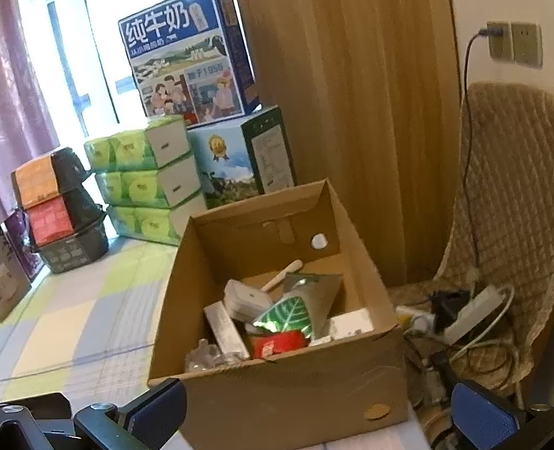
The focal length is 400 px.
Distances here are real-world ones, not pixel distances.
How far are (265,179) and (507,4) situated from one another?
631mm

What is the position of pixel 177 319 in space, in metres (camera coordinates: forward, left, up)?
(0.432, 0.111, -0.101)

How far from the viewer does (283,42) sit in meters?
0.847

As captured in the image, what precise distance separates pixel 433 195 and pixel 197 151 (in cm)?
63.9

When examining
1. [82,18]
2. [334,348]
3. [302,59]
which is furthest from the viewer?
[82,18]

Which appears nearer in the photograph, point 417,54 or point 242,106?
point 242,106

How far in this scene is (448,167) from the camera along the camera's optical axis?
1.037 metres

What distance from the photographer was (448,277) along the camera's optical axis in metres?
1.008

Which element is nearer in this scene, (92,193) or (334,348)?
(334,348)

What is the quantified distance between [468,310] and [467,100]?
18.53 inches

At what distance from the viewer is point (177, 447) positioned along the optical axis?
0.394 metres

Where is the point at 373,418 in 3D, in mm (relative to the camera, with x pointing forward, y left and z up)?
(346, -90, -182)

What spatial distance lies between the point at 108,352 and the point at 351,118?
0.726 meters

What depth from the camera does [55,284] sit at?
0.835m

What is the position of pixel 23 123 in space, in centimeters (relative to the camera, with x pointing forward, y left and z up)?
(155.2, 114.9, 49.8)

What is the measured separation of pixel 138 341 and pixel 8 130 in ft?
5.108

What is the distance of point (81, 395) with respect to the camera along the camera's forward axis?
504 millimetres

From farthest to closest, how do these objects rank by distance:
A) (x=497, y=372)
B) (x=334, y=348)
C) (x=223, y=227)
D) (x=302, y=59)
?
(x=302, y=59)
(x=497, y=372)
(x=223, y=227)
(x=334, y=348)

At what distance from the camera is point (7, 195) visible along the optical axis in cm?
164.9

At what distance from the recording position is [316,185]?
59.3cm

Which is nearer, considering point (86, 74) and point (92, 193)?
point (92, 193)

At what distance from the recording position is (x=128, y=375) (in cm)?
52.2

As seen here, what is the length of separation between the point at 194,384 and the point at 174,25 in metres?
0.682
